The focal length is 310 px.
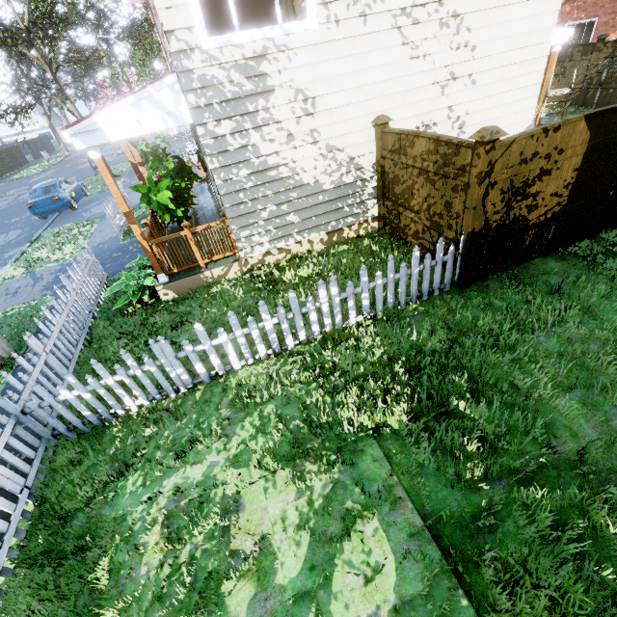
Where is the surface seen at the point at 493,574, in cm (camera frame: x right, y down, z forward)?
(156, 225, 261)

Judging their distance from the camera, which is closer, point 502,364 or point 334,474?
point 334,474

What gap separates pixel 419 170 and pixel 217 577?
6.46 metres

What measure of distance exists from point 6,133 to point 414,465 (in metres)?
69.1

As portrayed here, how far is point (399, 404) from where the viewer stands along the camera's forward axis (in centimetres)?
402

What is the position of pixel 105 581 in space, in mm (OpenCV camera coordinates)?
(-2015, 2713, 3062)

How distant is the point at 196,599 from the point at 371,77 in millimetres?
8125

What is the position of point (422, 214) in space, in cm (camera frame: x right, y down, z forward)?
(224, -184, 605)

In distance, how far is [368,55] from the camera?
19.1 ft

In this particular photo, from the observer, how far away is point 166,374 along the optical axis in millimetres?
5152

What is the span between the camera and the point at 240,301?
21.3 feet

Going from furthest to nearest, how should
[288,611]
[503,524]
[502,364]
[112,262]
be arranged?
[112,262] → [502,364] → [503,524] → [288,611]

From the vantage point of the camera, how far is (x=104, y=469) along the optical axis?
407cm

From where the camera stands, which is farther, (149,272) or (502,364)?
(149,272)

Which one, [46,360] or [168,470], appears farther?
[46,360]

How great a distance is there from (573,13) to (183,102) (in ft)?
92.5

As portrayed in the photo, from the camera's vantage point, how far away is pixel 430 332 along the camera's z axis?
4949mm

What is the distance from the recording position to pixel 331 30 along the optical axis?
17.7 feet

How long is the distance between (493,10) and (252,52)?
16.3 feet

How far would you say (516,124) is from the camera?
7.72 meters

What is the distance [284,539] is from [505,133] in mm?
5487

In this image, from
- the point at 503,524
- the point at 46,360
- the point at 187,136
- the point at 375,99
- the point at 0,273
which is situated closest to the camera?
the point at 503,524

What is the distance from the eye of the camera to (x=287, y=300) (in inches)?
240
